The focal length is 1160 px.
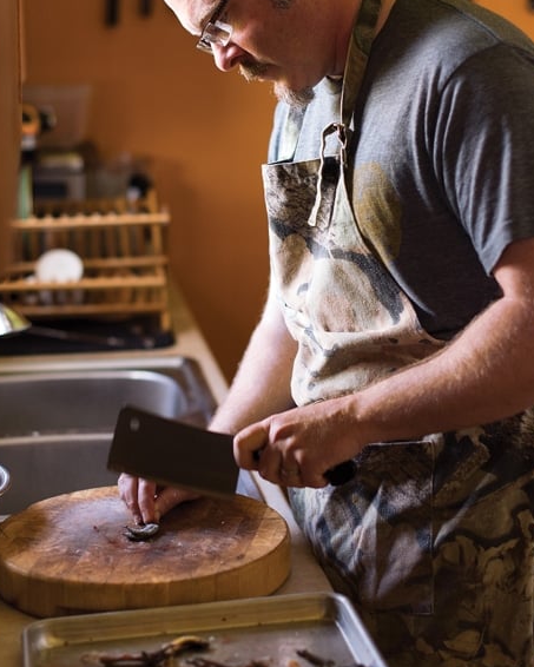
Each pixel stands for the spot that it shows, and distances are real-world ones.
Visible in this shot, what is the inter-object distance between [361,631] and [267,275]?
216 centimetres

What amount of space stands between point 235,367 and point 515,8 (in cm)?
124

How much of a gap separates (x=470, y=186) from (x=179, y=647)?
510 mm

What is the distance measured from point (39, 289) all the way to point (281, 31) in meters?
1.23

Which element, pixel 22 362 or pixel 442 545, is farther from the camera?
pixel 22 362

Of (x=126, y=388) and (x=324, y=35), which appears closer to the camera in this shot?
(x=324, y=35)

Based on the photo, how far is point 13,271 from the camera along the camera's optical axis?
2447 millimetres

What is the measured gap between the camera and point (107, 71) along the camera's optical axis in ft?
9.82

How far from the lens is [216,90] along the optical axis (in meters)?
3.03

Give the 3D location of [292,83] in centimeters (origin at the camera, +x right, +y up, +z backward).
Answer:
(3, 30, -136)

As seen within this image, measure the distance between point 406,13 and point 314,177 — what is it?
21 centimetres

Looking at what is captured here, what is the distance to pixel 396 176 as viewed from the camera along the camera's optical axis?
1221 millimetres

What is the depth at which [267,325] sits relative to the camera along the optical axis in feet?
5.22

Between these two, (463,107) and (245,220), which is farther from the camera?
(245,220)

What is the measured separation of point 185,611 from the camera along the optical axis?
1087 mm

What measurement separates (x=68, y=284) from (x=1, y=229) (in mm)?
1804

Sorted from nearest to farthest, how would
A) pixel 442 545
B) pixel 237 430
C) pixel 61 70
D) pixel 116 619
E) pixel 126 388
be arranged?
1. pixel 116 619
2. pixel 442 545
3. pixel 237 430
4. pixel 126 388
5. pixel 61 70

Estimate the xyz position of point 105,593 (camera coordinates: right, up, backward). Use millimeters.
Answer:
(-153, -247, -1117)

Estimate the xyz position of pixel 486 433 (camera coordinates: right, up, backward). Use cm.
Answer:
(24, -11, -127)

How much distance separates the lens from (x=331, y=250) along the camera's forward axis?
51.8 inches

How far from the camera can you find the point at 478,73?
1.14m

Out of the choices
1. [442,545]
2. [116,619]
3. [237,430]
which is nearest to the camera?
[116,619]

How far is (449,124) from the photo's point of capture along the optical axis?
1.14 metres
